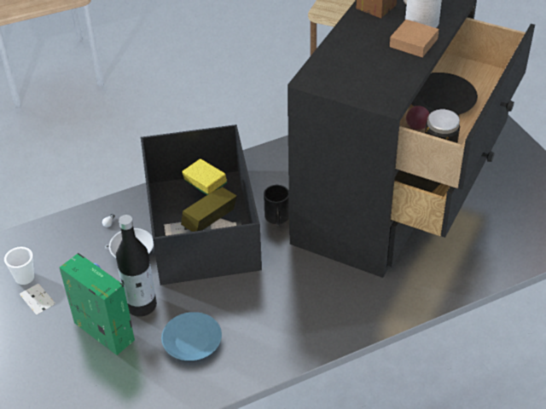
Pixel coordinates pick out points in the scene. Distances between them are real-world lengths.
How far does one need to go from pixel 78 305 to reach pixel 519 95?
2.633 meters

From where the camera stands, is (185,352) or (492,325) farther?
(492,325)

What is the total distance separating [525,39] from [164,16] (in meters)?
2.777

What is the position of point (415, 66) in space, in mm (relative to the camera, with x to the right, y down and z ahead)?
(323, -315, 2180)

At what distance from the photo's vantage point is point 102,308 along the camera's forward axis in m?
2.147

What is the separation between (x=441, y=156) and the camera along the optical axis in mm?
2094

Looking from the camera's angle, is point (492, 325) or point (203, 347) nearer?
point (203, 347)

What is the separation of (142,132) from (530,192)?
198.7 centimetres

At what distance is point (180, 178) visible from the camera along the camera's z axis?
105.46 inches

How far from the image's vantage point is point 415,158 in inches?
84.04

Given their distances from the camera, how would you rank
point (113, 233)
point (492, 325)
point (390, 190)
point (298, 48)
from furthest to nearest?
point (298, 48) → point (492, 325) → point (113, 233) → point (390, 190)

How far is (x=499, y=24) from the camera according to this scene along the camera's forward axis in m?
4.641

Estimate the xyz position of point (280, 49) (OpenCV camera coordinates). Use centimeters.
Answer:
(3.4, -73.1, 453.3)

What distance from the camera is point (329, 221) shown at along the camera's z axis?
7.768 ft

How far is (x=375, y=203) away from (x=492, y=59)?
516 millimetres

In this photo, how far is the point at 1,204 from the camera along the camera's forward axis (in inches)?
150.89

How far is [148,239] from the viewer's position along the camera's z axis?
98.26 inches
